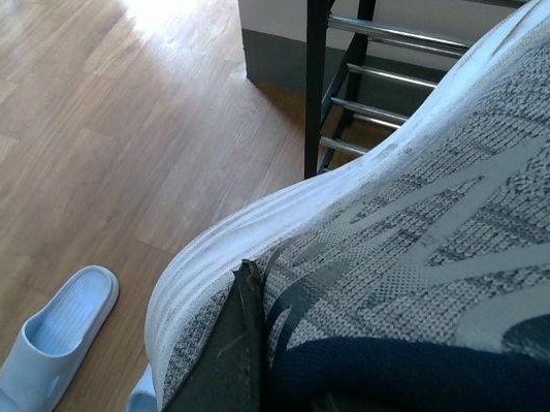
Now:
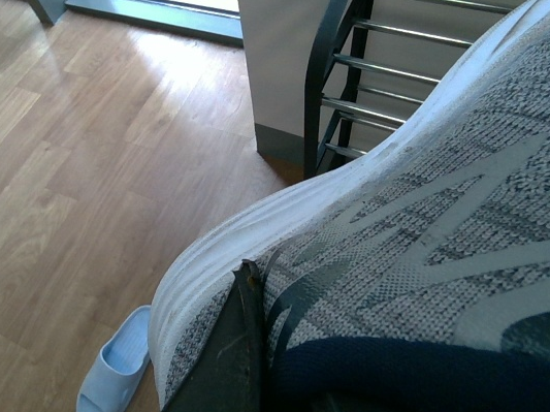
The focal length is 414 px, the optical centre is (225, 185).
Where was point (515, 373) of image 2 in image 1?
on the gripper
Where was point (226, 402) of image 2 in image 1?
on the gripper
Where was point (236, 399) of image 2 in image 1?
on the gripper
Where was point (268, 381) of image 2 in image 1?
on the gripper
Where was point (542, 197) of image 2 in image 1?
on the gripper
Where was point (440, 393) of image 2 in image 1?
on the gripper
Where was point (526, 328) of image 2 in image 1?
on the gripper
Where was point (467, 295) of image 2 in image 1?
on the gripper
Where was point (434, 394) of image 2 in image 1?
on the gripper
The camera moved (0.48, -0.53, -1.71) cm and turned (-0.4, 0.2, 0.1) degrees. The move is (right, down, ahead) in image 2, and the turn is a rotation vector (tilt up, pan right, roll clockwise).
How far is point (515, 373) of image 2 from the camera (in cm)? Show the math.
In image 1: it moves with the camera, so can't triangulate
Depth by eye ≈ 5.6 cm
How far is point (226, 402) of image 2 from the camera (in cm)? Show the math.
In image 1: it moves with the camera, so can't triangulate
Depth by eye ≈ 5.8 cm
